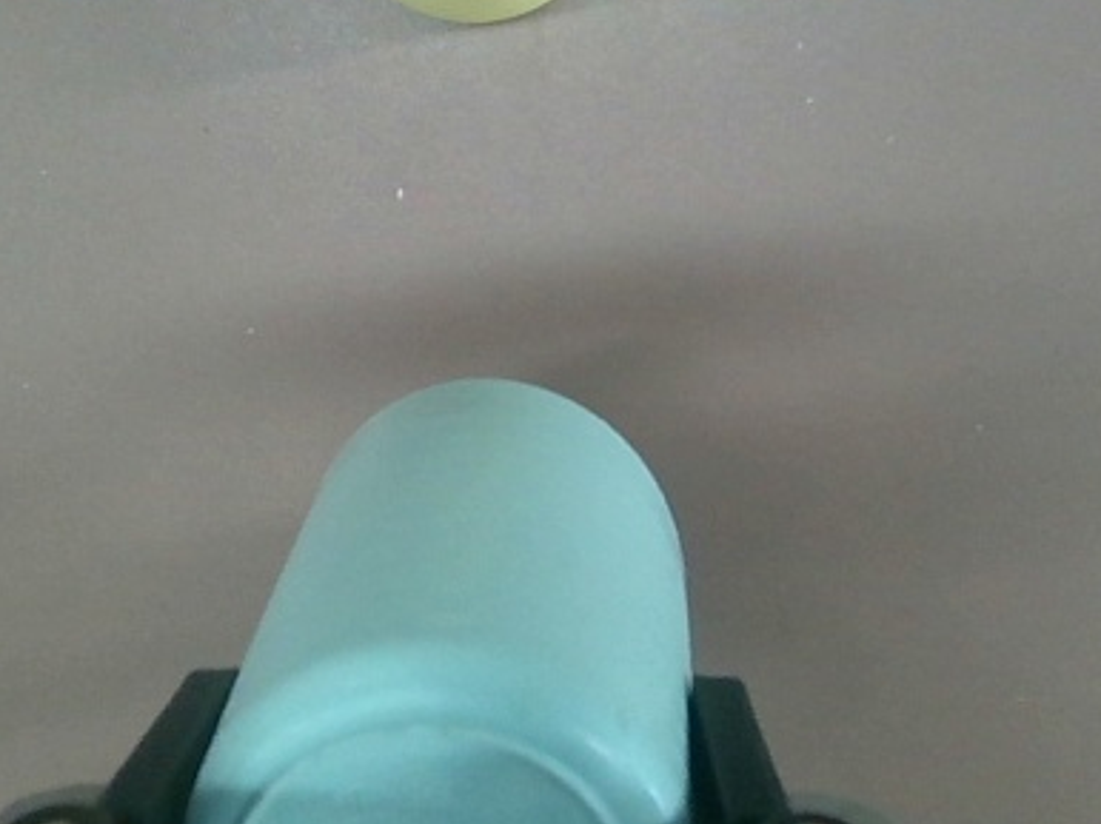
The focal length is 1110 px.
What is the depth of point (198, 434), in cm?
32.2
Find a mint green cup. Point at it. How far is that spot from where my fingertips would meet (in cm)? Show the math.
Where the fingertips would meet: pixel (473, 728), depth ≈ 16.4 cm
Mint green cup: pixel (440, 819), depth ≈ 11.5 cm
Ahead = object depth − fingertip depth = 11.5 − 16.4 = -4.9 cm
Right of the fingertips ≈ 0.0 cm
Down from the fingertips ≈ -0.8 cm
Distance = √(ahead² + right² + down²) = √((-4.9)² + 0.0² + (-0.8)²) = 5.0 cm
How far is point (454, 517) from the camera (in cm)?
14.8
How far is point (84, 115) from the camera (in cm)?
30.6
